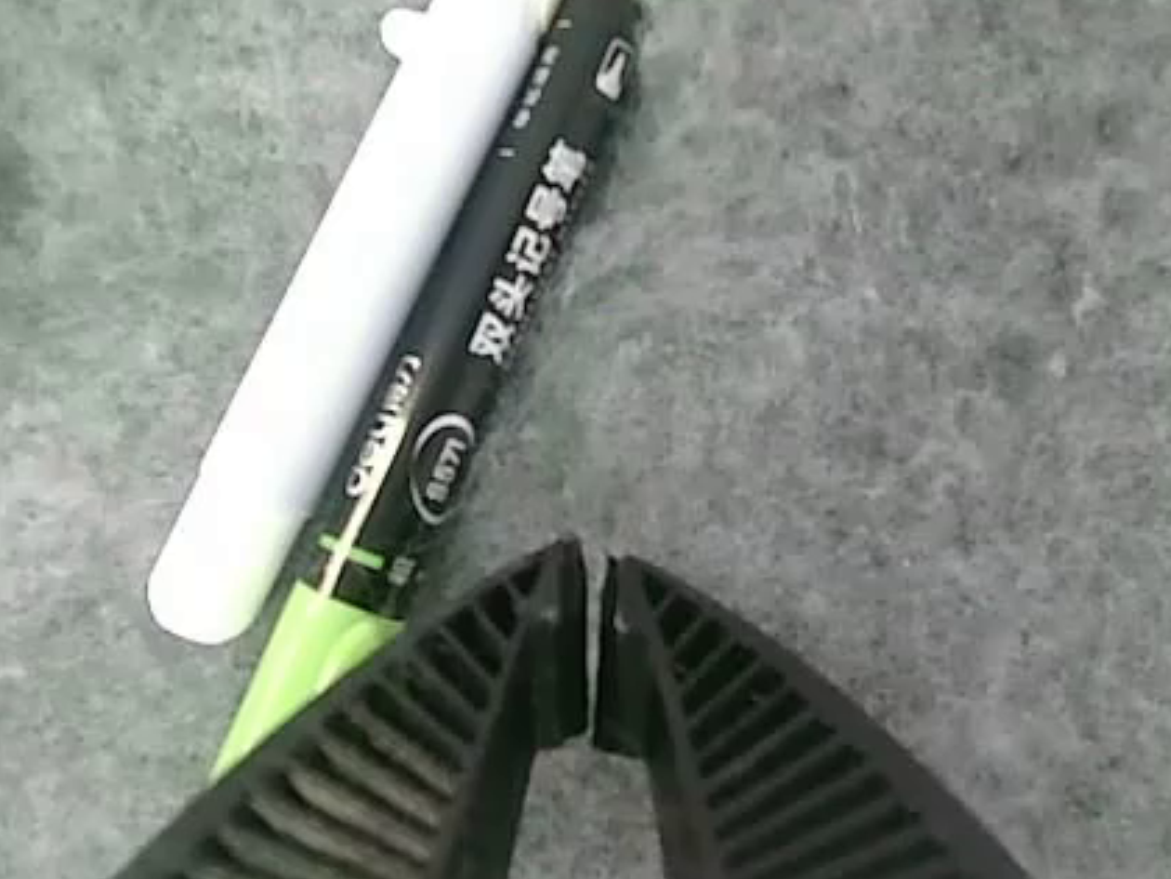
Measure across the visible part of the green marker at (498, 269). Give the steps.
Actual size ≈ 1.1 cm
Edge pixels: (446, 245), (539, 289)
Apparent size = √((539 − 446)² + (289 − 245)²) = 103 px
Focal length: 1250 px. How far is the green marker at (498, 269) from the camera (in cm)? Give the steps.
Depth = focal length × actual size / apparent size = 1250 × 1.1 / 103 = 13.3 cm
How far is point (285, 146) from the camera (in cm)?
13.8
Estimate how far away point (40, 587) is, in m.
0.13
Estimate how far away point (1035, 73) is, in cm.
14.2
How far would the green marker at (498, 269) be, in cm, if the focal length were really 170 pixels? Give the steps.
Depth = focal length × actual size / apparent size = 170 × 1.1 / 103 = 1.8 cm
